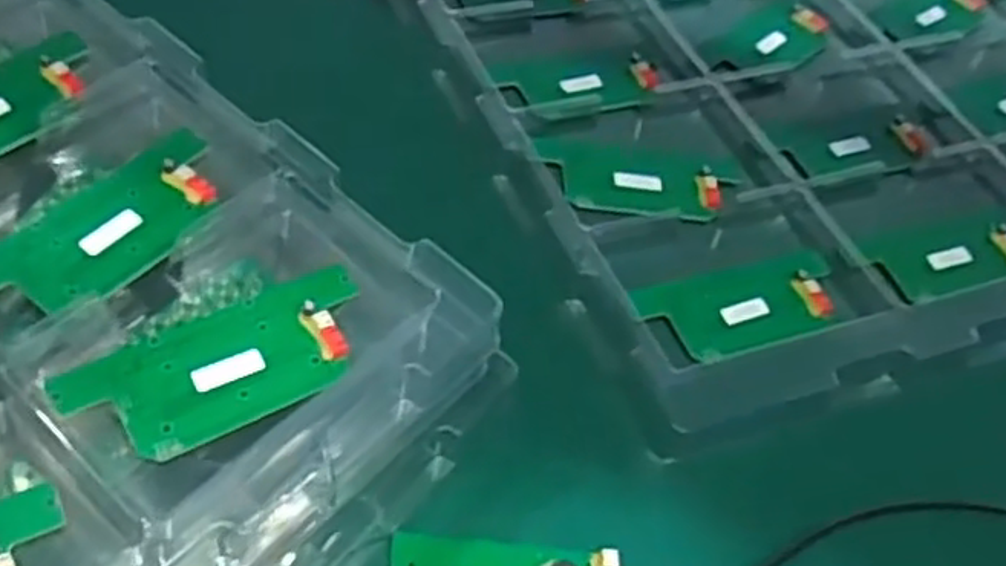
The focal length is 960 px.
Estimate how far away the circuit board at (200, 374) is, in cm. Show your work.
Endpoints: (57, 411), (351, 280)
Actual span ≈ 13.8 cm
Apparent span = sqrt((351 - 57)^2 + (411 - 280)^2) = 322 px
Distance from the camera = focal length * actual span / apparent span = 960 * 13.8 / 322 = 41.1 cm
